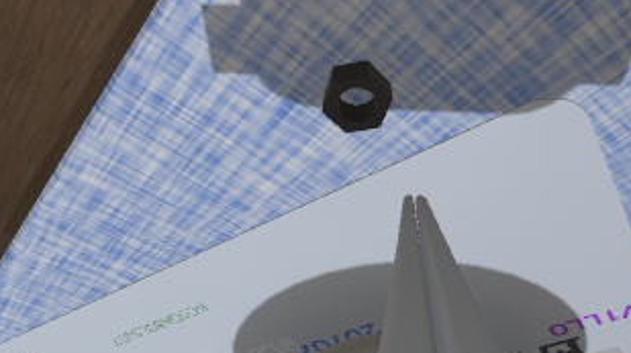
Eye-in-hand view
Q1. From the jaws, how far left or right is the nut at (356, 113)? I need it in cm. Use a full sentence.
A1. Relative to the jaws, the side-to-side position of the nut at (356, 113) is 1.3 cm to the left.

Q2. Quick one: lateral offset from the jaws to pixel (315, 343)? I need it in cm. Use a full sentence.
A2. Measured left/right from the fingertips, pixel (315, 343) sits 3.2 cm to the left.

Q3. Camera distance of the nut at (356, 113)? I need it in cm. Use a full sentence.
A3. The camera sees the nut at (356, 113) at a depth of 14.2 cm.

